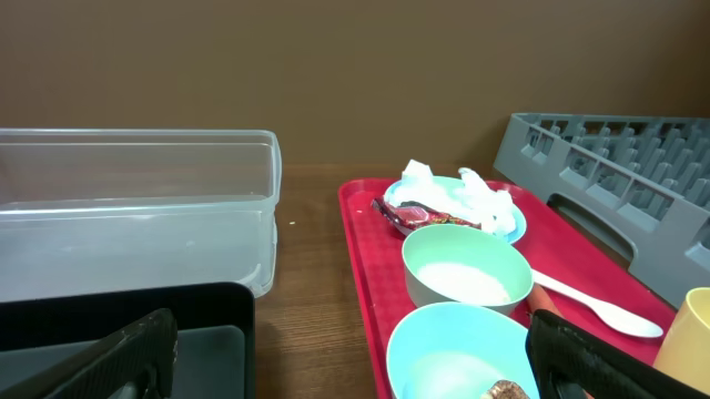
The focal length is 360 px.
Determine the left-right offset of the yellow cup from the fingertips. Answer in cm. right 22.9
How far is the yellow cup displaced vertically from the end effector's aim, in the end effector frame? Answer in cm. down 14.0
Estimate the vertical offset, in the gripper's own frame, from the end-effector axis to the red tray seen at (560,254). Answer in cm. down 18.0
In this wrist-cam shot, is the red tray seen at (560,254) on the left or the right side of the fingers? right
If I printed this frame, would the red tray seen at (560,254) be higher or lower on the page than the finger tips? higher
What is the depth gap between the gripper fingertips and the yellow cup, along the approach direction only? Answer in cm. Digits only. 10.5
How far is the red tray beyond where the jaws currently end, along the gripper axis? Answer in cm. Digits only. 29.4
